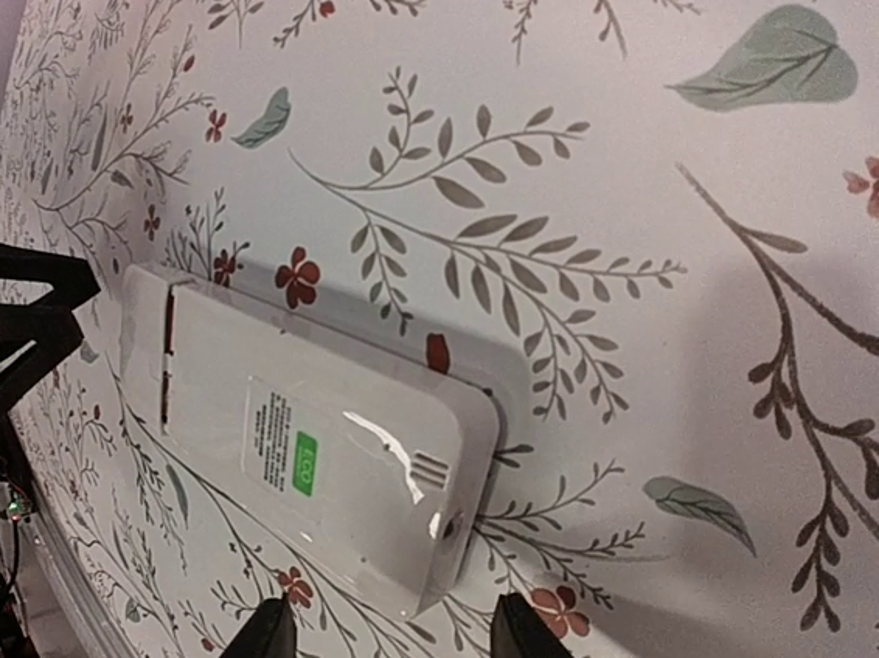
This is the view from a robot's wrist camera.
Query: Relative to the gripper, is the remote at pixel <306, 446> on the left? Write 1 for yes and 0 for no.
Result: 1
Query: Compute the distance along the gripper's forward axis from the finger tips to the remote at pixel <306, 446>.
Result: About 3.5 cm.
